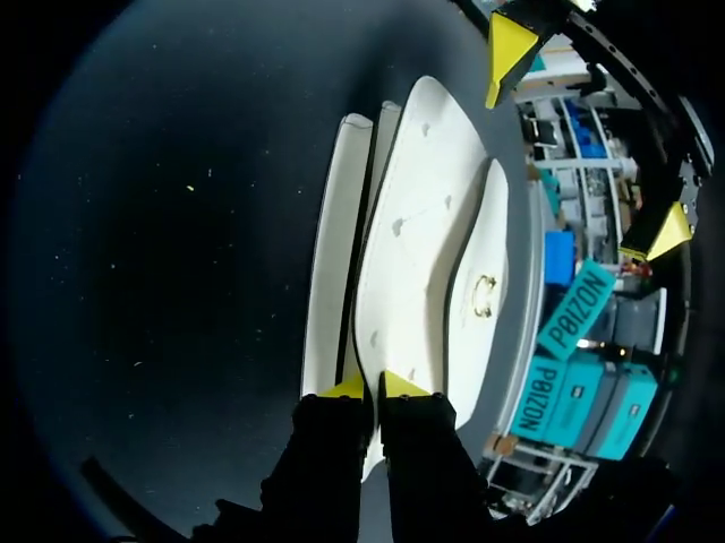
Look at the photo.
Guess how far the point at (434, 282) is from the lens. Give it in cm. In this image, the depth of the point at (434, 282) is roughly 12.3 centimetres.
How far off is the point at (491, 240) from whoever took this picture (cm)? From the lens, the point at (491, 240) is about 15.0 centimetres away.
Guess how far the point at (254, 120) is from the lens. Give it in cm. The point at (254, 120) has a depth from the camera of 8.4 centimetres.
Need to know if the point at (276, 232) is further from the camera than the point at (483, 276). Nope.
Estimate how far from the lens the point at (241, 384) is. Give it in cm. The camera sees the point at (241, 384) at a depth of 9.2 centimetres.
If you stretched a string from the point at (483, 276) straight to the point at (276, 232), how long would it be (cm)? The segment joining the point at (483, 276) and the point at (276, 232) has a length of 12.5 centimetres.
